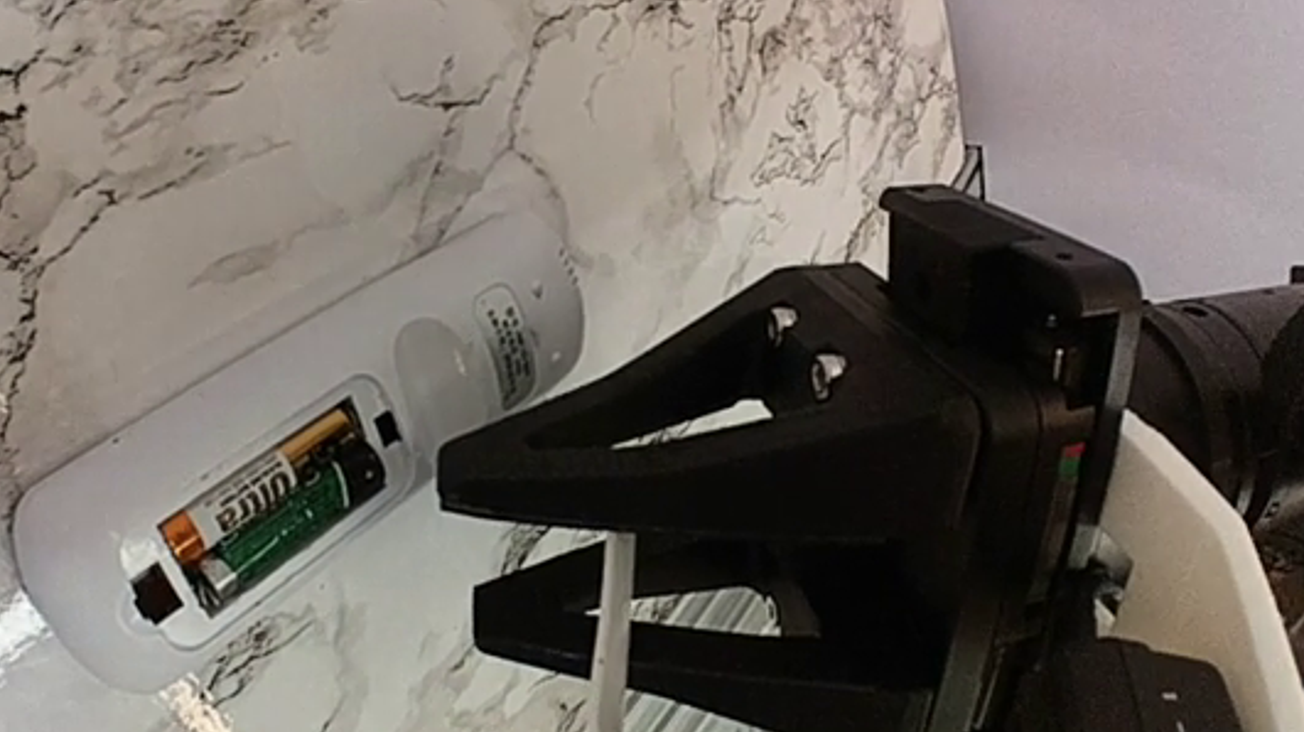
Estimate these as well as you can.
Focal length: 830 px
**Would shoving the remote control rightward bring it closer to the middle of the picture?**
yes

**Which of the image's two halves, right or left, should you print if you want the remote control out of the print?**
right

